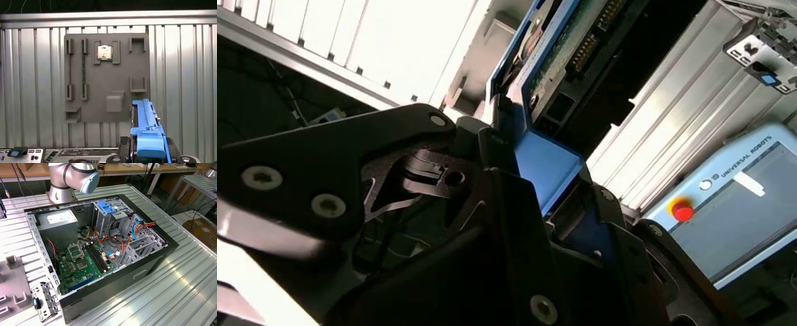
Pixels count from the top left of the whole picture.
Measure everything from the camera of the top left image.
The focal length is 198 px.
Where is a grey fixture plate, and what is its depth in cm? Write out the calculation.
Pixel: (107, 77)
Edges: (106, 33), (108, 123)
Apparent size = sqrt((108 - 106)^2 + (123 - 33)^2) = 90 px
Actual size: about 21.9 cm
Depth = focal length * actual size / apparent size = 198 * 21.9 / 90 = 48.2 cm
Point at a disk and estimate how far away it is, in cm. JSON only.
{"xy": [146, 132], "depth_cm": 13.4}
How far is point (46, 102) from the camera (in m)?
0.492
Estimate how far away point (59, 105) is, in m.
0.492
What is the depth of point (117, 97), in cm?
34.7
